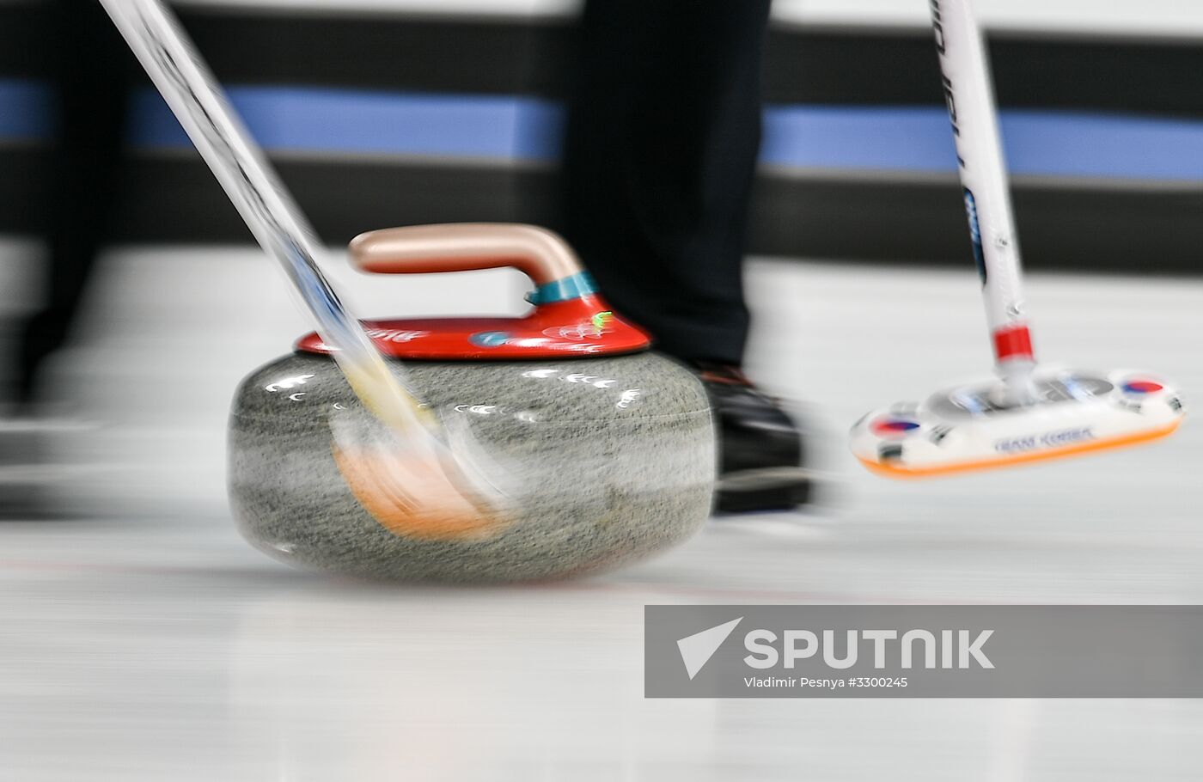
From the lens, the black curling shoe at (754, 445) is about 164 cm away.
The curling stone at (496, 412) is roughly 28 cm across.
The real width of the copper handle grip at (466, 249) is roughly 3 cm.
From one end to the other, the orange trim on broom head at (1020, 457) is roughly 18 cm.
At full length, the copper handle grip at (466, 249) measures close to 13 cm.
